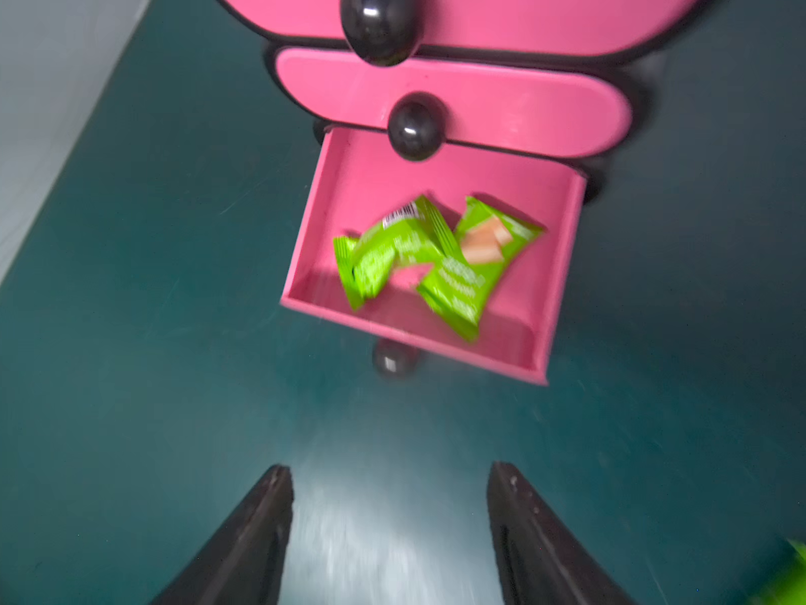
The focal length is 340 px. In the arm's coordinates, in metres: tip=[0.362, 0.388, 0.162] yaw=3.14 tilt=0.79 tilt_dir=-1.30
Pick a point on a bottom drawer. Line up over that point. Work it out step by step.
Bottom drawer: at (364, 181)
Spot straight below the gripper: (441, 438)
Gap right in the picture ~ -0.047 m
Gap up in the picture ~ 0.174 m
Picture right, in the arm's axes = (cos(yaw), sin(yaw)) = (cos(3.14), sin(3.14)) = (-1.000, 0.002)
Picture up, in the arm's axes = (-sin(yaw), cos(yaw)) = (-0.002, -1.000)
Move = gap right * picture right + gap up * picture up = -0.047 * (-1.000, 0.002) + 0.174 * (-0.002, -1.000) = (0.047, -0.174) m
New position = tip + move = (0.362, 0.388) + (0.047, -0.174) = (0.409, 0.214) m
Length of the move = sqrt(0.047**2 + (-0.174)**2) = 0.180 m
Lined up before the move (within 0.02 m)? 0.180 >= 0.02, so no
